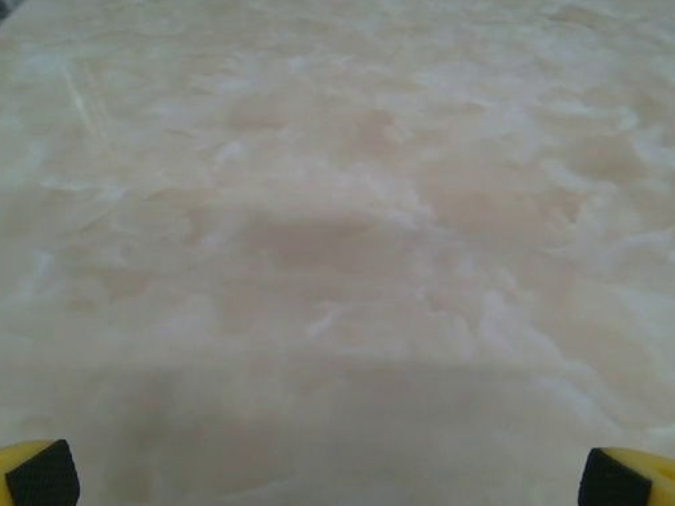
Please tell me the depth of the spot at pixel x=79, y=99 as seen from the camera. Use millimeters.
~279 millimeters
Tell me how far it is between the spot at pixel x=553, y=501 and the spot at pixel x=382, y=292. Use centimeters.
~8.9 centimeters
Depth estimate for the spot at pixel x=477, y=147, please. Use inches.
~10.1 inches
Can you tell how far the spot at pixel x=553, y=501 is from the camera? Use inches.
~6.0 inches
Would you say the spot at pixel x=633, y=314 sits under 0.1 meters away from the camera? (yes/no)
No
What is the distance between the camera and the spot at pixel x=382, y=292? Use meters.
~0.200 meters
